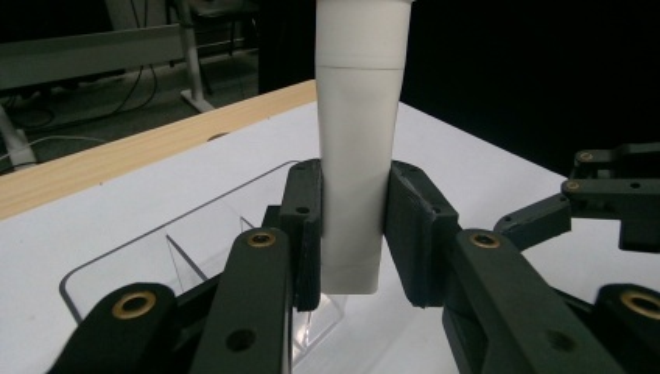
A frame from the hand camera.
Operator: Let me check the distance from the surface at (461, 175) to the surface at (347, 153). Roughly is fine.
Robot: ~33 cm
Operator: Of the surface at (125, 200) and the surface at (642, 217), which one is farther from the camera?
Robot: It's the surface at (125, 200).
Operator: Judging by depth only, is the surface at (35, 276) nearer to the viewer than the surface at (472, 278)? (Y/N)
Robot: N
